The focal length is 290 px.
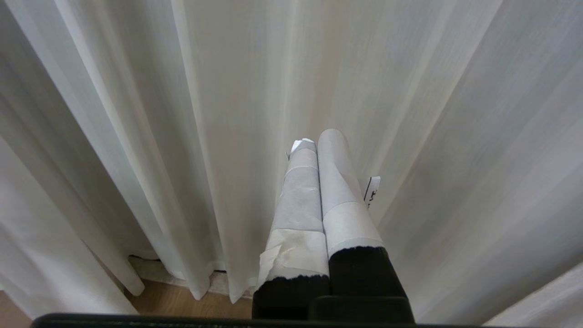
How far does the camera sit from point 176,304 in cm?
99.8

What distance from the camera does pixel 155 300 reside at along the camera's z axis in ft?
3.256

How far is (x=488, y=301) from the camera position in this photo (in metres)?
0.619

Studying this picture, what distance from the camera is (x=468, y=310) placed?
0.667 metres

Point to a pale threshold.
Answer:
(150, 269)

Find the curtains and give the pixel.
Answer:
(181, 114)

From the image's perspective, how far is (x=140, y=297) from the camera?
985mm
